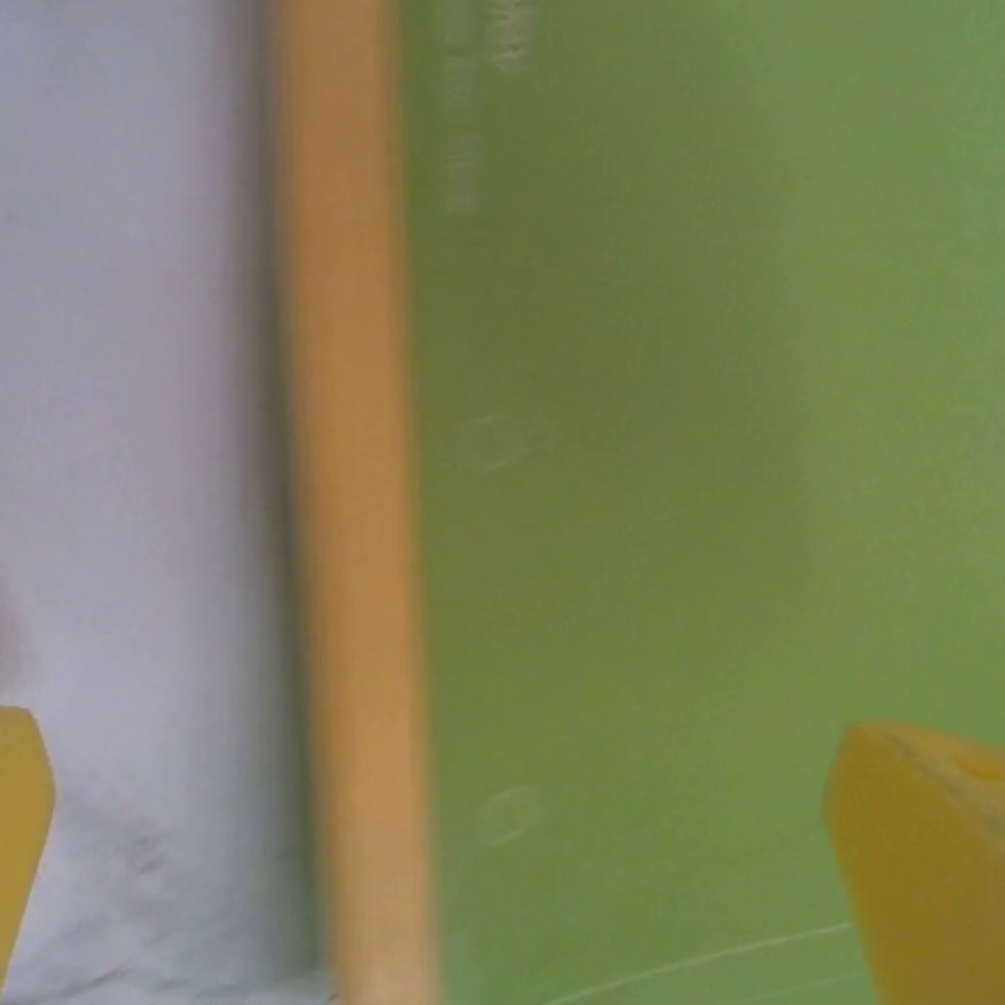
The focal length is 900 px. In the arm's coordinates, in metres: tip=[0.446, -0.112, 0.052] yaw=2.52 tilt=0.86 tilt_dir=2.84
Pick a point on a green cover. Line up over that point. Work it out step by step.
Green cover: at (787, 228)
Going straight down, the gripper lands at: (222, 649)
Offset right in the image ≈ 0.083 m
Offset up in the image ≈ 0.056 m
Image right, in the arm's axes = (cos(yaw), sin(yaw)) = (cos(2.52), sin(2.52)) = (-0.813, 0.582)
Image up, in the arm's axes = (-sin(yaw), cos(yaw)) = (-0.582, -0.813)
Move = offset right × image right + offset up × image up = 0.083 × (-0.813, 0.582) + 0.056 × (-0.582, -0.813) = (-0.100, 0.003) m
Target = tip + move = (0.446, -0.112) + (-0.100, 0.003) = (0.346, -0.109) m
Distance to move = √((-0.100)² + 0.003²) = 0.100 m
Lined up before the move (within 0.02 m)? 0.100 ≥ 0.02, so no
